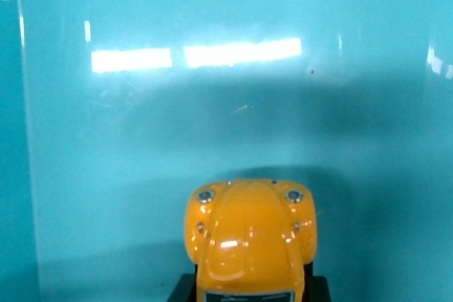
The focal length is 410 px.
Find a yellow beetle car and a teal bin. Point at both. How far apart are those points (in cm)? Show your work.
Yellow beetle car: pixel (250, 229), depth ~ 13.7 cm
Teal bin: pixel (398, 60), depth ~ 19.0 cm
Gap across the image ~ 9.6 cm
Depth gap = 19.0 - 13.7 = 5.3 cm
Total distance = sqrt(gap across the image**2 + depth gap**2) = sqrt(9.6**2 + 5.3**2) = 11.0 cm
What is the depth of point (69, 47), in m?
0.18
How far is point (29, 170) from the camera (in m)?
0.19
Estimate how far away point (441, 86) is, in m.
0.19
